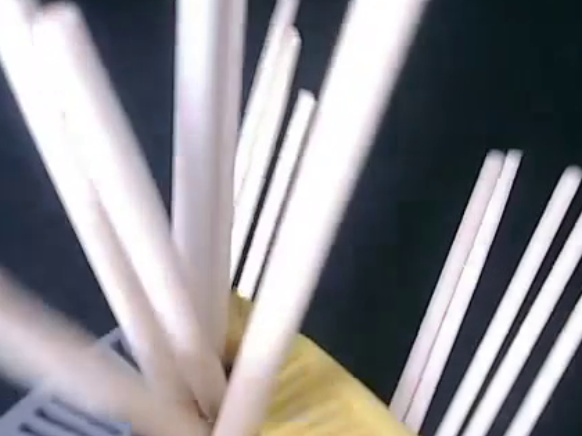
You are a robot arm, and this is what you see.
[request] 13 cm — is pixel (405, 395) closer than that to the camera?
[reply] No.
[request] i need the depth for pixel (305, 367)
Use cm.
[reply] It's roughly 11.1 cm from the lens.
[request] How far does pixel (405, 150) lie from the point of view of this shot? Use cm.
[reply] Its depth is about 20.7 cm.
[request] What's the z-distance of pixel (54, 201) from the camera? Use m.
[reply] 0.216 m.
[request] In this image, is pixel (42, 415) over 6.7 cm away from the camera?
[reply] Yes.
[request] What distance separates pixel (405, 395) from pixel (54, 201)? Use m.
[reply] I get 0.137 m.
